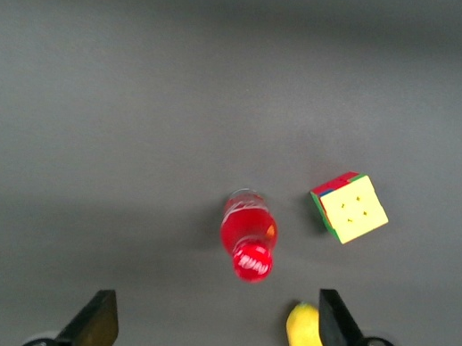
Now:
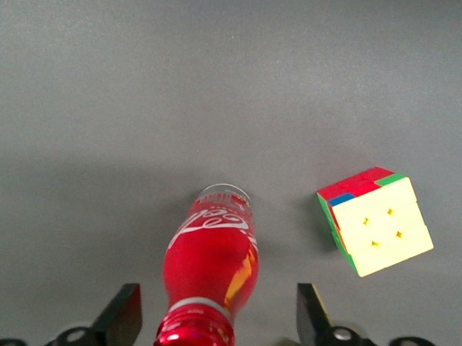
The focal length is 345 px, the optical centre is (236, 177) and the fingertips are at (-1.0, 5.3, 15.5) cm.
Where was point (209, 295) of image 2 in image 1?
[256, 234]
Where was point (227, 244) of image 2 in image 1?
[259, 217]
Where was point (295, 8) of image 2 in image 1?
[288, 68]
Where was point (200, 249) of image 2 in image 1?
[245, 219]
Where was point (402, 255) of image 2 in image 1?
[368, 227]
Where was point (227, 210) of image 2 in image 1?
[254, 201]
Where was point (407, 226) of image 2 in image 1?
[369, 207]
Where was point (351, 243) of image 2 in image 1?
[334, 220]
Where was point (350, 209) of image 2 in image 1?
[331, 198]
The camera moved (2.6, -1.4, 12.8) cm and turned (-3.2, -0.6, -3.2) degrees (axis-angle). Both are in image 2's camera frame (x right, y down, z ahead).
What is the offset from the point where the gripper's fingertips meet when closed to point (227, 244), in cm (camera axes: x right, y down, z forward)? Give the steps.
Same point in image 1: (259, 217)
Lens distortion: small
Corrected for the turn = (259, 217) rotated by (3.2, 0.6, 3.2) degrees = (261, 199)
Parallax in y = 199 − 244 = -45 px
Pixels from centre = 199 − 177 = 22 px
Depth = (focal length × move down − pixels from centre × move ahead) / parallax = (345 × (-1.4) − 22 × 12.8) / (-45) = (-483 − 281.6) / (-45) = -764.6 / (-45) = 17.0 cm
Right of the camera = (x − centre x) × depth / focal length = (227 − 236) × 17.0 / 345 = -0.4 cm
Down from the camera = (y − centre y) × depth / focal length = (244 − 177) × 17.0 / 345 = 3.3 cm
Offset = (right, down, depth) − fingertips = (-0.4, 3.3, 17.0) − (-1.0, 5.3, 15.5) = (0.6, -2.0, 1.5) cm
Between the fingers? no
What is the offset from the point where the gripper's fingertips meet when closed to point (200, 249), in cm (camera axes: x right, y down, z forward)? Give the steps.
Same point in image 1: (245, 219)
Lens distortion: small
Corrected for the turn = (245, 219) rotated by (3.2, 0.6, 3.2) degrees = (247, 200)
Parallax in y = 200 − 249 = -49 px
Pixels from centre = 200 − 177 = 23 px
Depth = (focal length × move down − pixels from centre × move ahead) / parallax = (345 × (-1.4) − 23 × 12.8) / (-49) = (-483 − 294.4) / (-49) = -777.4 / (-49) = 15.9 cm
Right of the camera = (x − centre x) × depth / focal length = (200 − 236) × 15.9 / 345 = -1.7 cm
Down from the camera = (y − centre y) × depth / focal length = (249 − 177) × 15.9 / 345 = 3.3 cm
Offset = (right, down, depth) − fingertips = (-1.7, 3.3, 15.9) − (-1.0, 5.3, 15.5) = (-0.7, -2.0, 0.4) cm
Between the fingers? no
